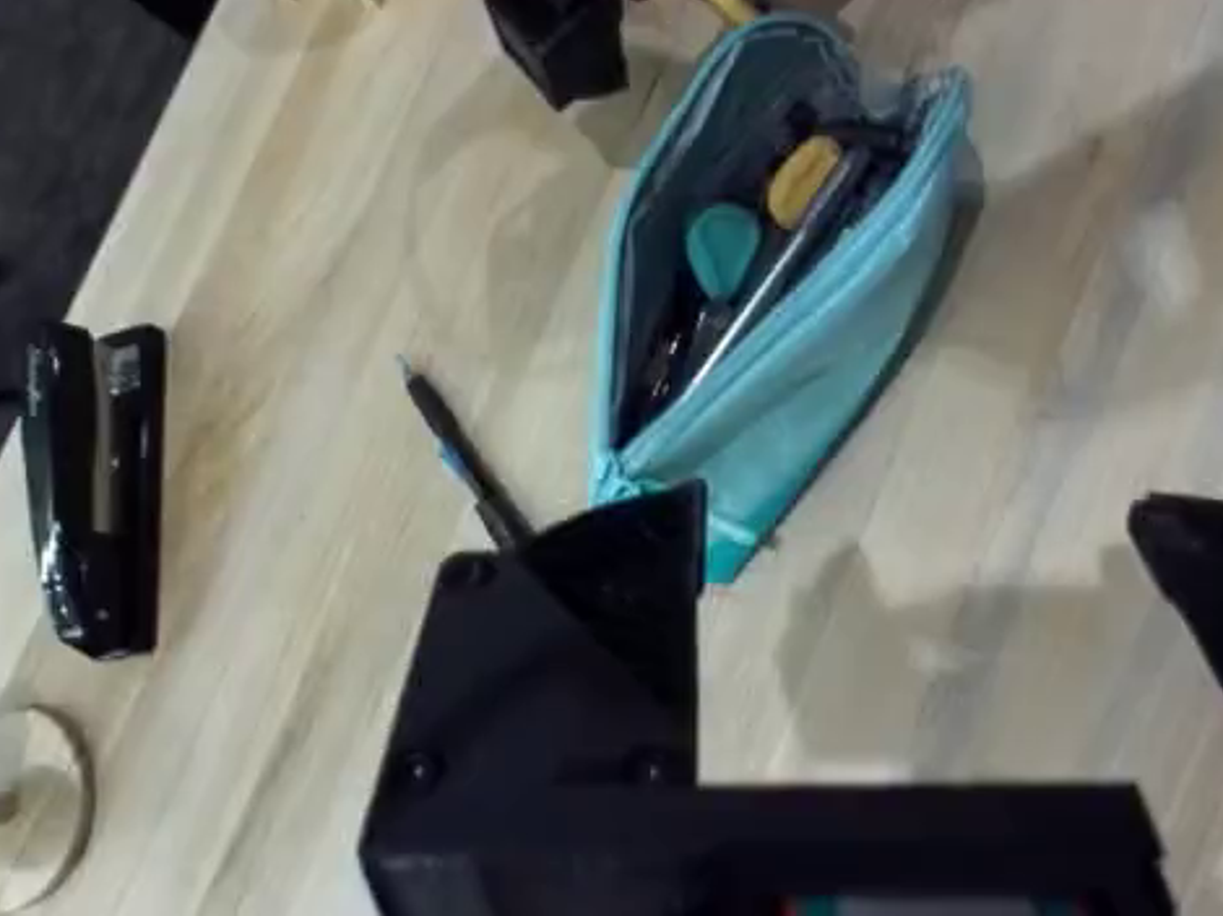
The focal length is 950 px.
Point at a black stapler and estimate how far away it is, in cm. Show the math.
Location: (92, 425)
Endpoints: (86, 654), (95, 339)
Size in the image = sqrt((95 - 86)^2 + (654 - 339)^2) = 315 px
True size ≈ 16.7 cm
Distance = focal length * true size / size in the image = 950 * 16.7 / 315 = 50.4 cm
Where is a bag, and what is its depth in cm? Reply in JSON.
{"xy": [745, 435], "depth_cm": 35.7}
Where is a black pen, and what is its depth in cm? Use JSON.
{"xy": [500, 516], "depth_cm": 44.3}
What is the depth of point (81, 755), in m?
0.500
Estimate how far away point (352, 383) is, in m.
0.496
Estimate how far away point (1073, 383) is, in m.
0.381
